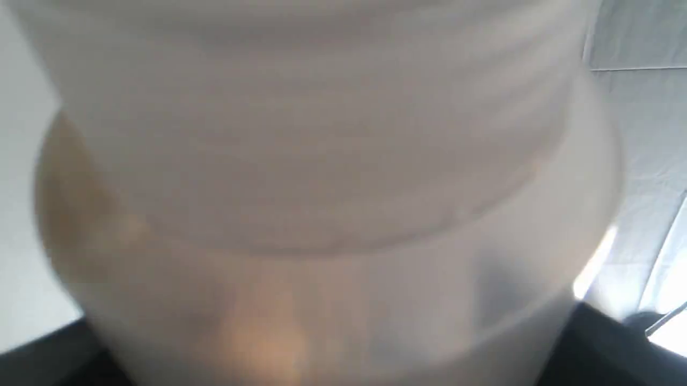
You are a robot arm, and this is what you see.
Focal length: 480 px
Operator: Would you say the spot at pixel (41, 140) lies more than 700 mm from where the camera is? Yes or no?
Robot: no
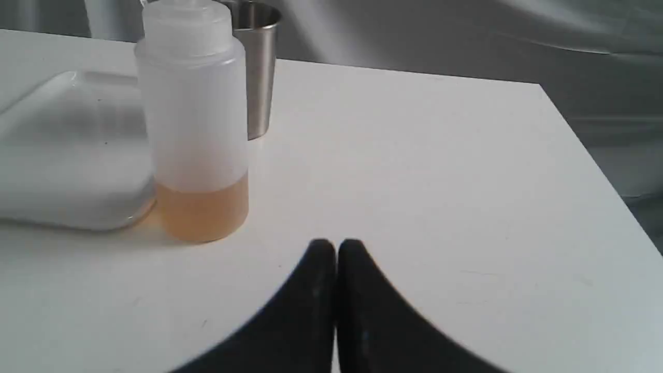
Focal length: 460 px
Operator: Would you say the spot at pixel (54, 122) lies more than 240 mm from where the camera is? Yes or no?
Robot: yes
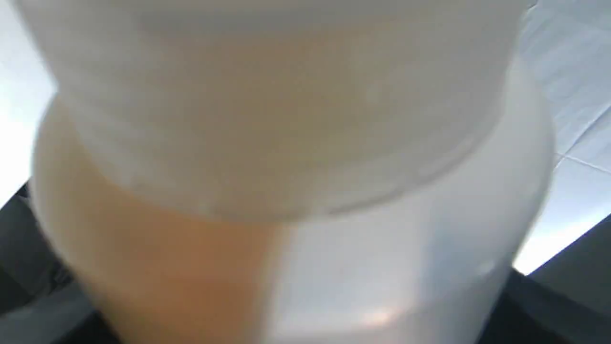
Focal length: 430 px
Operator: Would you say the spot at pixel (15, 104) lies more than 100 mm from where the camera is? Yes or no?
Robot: yes
